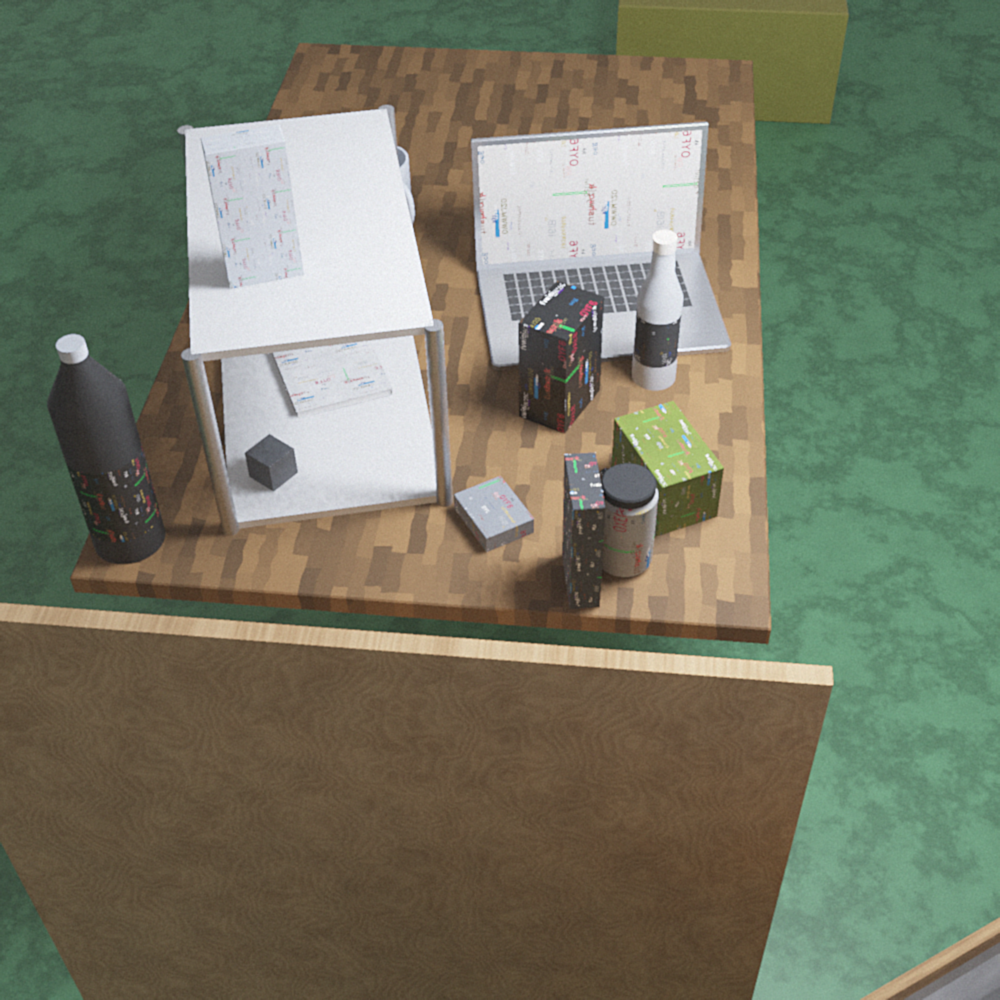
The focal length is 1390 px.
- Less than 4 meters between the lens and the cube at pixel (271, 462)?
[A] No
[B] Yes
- [B]
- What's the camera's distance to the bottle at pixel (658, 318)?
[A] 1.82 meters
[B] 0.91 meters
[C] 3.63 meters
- [A]
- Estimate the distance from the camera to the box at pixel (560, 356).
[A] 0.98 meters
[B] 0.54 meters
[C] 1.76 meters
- [C]
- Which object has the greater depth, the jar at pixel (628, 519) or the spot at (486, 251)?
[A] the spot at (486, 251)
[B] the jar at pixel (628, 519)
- [A]
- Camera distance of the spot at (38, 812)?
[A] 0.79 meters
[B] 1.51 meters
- [B]
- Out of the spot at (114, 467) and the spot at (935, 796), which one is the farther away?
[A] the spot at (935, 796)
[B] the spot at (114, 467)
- [A]
